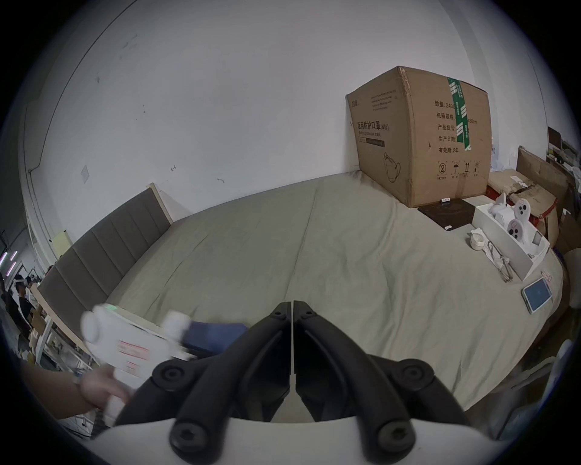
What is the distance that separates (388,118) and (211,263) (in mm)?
838

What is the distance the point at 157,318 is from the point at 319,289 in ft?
1.583

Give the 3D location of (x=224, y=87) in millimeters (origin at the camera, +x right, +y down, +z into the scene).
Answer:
(-404, -888, 753)

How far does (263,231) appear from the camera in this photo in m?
0.643

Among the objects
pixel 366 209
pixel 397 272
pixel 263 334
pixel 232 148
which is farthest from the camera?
pixel 232 148

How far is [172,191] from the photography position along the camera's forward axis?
1116 mm

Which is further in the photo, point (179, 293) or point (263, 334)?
point (179, 293)

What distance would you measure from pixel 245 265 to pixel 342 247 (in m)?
0.284

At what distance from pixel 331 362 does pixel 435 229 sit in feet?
1.772

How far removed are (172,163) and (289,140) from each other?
85.8 centimetres

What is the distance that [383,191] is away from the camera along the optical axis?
67.8cm

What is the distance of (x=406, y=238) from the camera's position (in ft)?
1.328

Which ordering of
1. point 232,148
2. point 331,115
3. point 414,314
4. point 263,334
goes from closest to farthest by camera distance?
point 263,334 < point 414,314 < point 331,115 < point 232,148

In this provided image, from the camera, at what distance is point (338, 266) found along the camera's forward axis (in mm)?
399

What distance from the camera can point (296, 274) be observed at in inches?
16.31

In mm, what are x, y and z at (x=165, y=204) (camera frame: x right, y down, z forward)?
(-1041, -232, 1171)

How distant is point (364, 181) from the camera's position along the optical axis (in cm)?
83.0

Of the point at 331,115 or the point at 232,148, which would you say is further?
the point at 232,148

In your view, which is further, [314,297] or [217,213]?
[217,213]

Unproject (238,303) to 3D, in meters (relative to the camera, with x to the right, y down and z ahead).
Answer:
(-0.124, 0.168, 0.378)

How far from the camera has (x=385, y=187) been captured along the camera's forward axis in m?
0.703

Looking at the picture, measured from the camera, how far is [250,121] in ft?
2.915

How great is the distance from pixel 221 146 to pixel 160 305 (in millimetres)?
962
